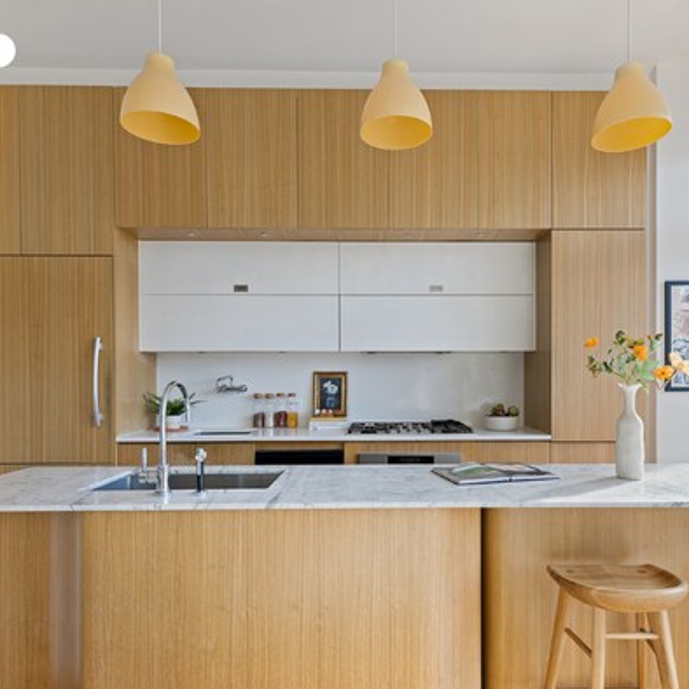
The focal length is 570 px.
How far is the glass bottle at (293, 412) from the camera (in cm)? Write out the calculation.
Opposite edges: (293, 392), (292, 428)
Actual size: about 24.9 cm
Size in pixels = sqrt((293 - 292)^2 + (428 - 392)^2) = 36 px
Depth = focal length * actual size / size in pixels = 570 * 24.9 / 36 = 394.2 cm
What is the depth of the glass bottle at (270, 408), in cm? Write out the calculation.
Opposite edges: (269, 392), (271, 428)
Actual size: about 24.1 cm
Size in pixels = sqrt((271 - 269)^2 + (428 - 392)^2) = 36 px
Depth = focal length * actual size / size in pixels = 570 * 24.1 / 36 = 381.6 cm
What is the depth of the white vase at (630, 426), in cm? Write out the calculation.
Opposite edges: (630, 384), (630, 480)
Actual size: about 34.3 cm
Size in pixels = 480 - 384 = 96 px
Depth = focal length * actual size / size in pixels = 570 * 34.3 / 96 = 203.7 cm
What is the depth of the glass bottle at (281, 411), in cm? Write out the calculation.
Opposite edges: (282, 392), (282, 427)
Actual size: about 24.1 cm
Size in pixels = 427 - 392 = 35 px
Depth = focal length * actual size / size in pixels = 570 * 24.1 / 35 = 392.5 cm
